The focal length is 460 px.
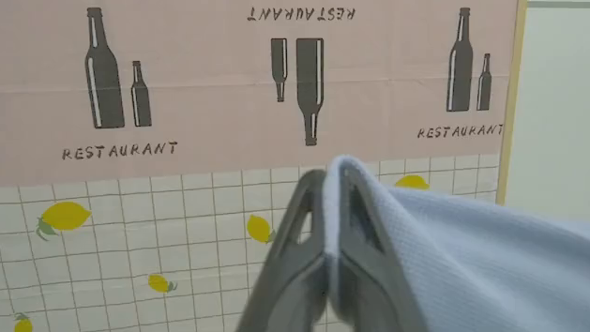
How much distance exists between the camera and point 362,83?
73.4 centimetres

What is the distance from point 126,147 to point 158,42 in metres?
0.164

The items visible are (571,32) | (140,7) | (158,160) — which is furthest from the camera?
(571,32)

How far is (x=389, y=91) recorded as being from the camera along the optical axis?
0.746 m

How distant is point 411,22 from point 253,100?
0.910ft

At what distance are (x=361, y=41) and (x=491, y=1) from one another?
0.227 m

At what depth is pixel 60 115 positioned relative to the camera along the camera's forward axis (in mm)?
669

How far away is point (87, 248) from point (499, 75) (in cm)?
73.2

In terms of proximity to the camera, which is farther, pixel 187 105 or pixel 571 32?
pixel 571 32

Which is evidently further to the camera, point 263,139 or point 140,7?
point 263,139

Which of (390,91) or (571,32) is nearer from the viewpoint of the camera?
(390,91)

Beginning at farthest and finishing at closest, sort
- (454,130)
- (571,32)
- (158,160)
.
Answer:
1. (571,32)
2. (454,130)
3. (158,160)

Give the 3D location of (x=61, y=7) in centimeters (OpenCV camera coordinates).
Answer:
(-31.7, -21.6, 62.5)

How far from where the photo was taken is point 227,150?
0.730m

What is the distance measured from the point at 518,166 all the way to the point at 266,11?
693mm

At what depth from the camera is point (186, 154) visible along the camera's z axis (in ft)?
2.363

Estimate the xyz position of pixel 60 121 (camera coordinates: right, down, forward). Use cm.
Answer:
(-33.8, -6.5, 67.2)

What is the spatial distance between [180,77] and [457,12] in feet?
1.464

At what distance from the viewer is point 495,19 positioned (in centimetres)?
74.0

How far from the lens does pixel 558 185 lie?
1.073 m

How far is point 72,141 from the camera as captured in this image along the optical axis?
0.684 m

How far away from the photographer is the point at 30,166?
68.5cm

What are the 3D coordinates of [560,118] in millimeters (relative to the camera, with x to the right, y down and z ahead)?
(601, -108, 1020)
